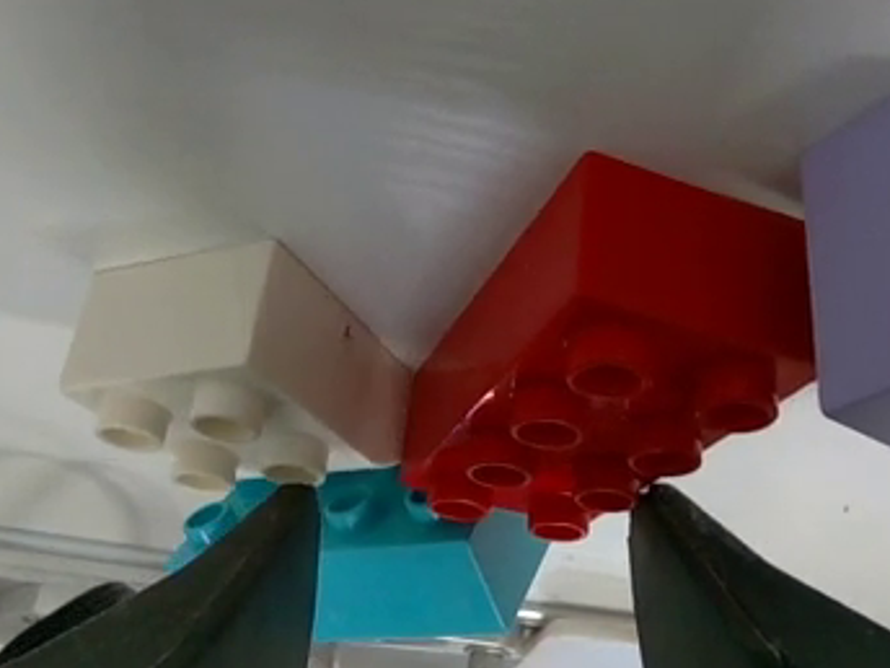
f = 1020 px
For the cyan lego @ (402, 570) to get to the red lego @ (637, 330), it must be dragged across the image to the right.
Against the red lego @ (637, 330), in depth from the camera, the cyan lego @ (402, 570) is farther.
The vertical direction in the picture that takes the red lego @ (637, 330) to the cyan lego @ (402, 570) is down.
